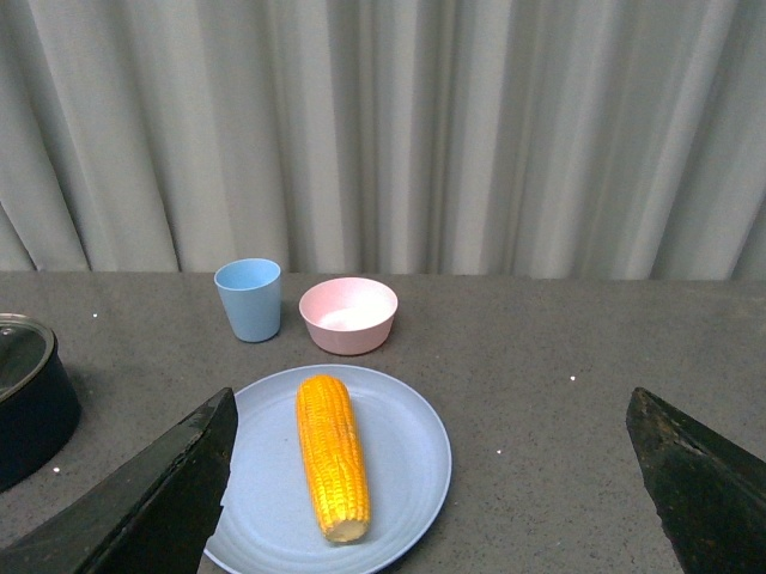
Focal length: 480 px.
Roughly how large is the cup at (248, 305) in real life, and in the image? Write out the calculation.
Physical size ≈ 10.6 cm
Edges: (248, 258), (248, 342)
Size in the image = 342 - 258 = 84 px
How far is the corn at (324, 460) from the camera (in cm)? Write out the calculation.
Physical size ≈ 4.7 cm
Edges: (304, 464), (362, 453)
Size in the image = sqrt((362 - 304)^2 + (464 - 453)^2) = 59 px
Depth = focal length * physical size / size in the image = 480 * 4.7 / 59 = 38.2 cm
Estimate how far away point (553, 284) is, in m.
0.713
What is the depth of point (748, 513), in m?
0.070
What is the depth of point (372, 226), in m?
0.739
